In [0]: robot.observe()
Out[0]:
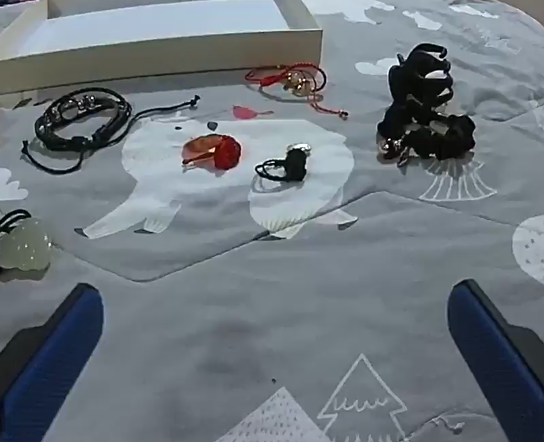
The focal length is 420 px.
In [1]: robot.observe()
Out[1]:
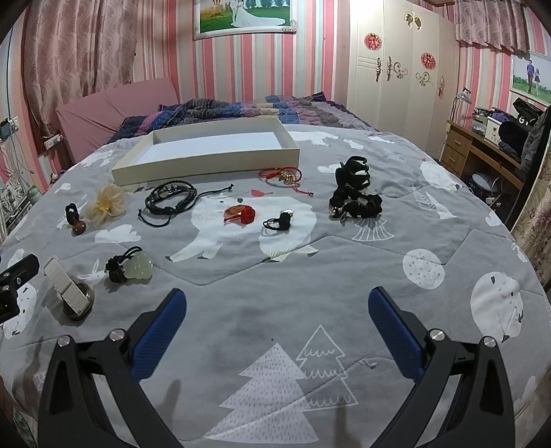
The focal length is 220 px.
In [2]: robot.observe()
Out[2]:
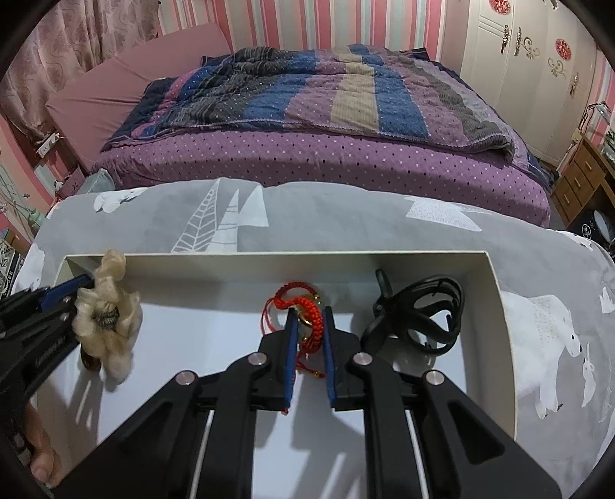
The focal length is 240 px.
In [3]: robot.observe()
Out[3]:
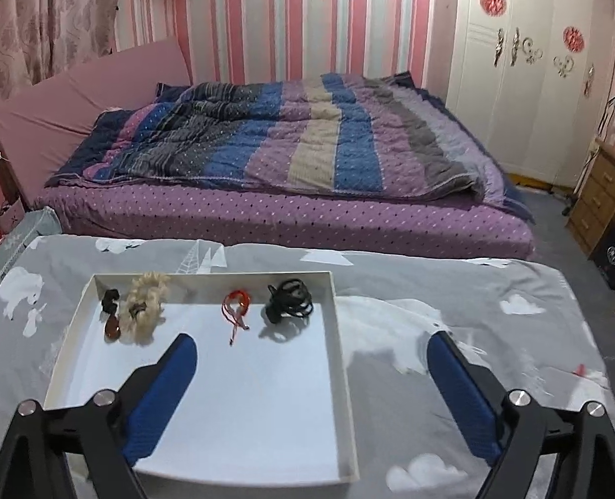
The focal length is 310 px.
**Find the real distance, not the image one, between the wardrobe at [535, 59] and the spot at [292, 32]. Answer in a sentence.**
Measured in 3D, the distance from the wardrobe at [535, 59] to the spot at [292, 32] is 197.9 cm.

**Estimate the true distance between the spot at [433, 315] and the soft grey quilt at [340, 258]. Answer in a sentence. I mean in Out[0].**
The actual distance between the spot at [433, 315] and the soft grey quilt at [340, 258] is close to 5.4 cm.

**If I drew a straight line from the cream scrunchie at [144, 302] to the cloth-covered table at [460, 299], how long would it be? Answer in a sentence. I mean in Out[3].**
distance from the cream scrunchie at [144, 302] to the cloth-covered table at [460, 299] is roughly 40.7 cm

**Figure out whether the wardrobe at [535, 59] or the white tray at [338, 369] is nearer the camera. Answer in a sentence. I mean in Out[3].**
From the camera's viewpoint, the closer of the white tray at [338, 369] and the wardrobe at [535, 59] is the white tray.

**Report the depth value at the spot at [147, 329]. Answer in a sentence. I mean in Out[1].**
Relative to the camera, the spot at [147, 329] sits at a depth of 6.9 cm.

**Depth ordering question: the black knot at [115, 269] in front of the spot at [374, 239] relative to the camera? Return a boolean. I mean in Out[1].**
True

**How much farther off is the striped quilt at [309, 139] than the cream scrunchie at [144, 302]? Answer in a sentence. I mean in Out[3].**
The camera's distance to the striped quilt at [309, 139] is greater than its distance to the cream scrunchie at [144, 302] by 90.7 cm.

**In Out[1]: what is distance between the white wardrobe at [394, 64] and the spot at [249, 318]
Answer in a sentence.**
Between the white wardrobe at [394, 64] and the spot at [249, 318], the distance is 279.8 cm.

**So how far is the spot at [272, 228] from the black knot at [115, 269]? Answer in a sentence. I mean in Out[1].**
The spot at [272, 228] and the black knot at [115, 269] sit about 16.9 cm from each other.

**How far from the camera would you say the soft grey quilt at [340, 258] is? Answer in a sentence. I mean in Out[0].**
Looking through the camera, the soft grey quilt at [340, 258] is about 20.4 cm away.

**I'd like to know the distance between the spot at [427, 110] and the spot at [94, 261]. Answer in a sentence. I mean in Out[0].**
The segment joining the spot at [427, 110] and the spot at [94, 261] has a length of 24.2 cm.

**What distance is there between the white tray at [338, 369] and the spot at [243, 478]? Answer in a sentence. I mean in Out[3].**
In the real scene, the white tray at [338, 369] and the spot at [243, 478] are separated by 14.6 cm, point to point.

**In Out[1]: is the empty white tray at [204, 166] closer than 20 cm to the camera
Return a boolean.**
False

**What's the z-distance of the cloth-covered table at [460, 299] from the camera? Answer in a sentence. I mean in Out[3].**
The estimated depth of the cloth-covered table at [460, 299] from the camera is 37.4 cm.

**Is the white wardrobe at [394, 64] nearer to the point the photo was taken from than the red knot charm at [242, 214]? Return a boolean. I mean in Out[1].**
False

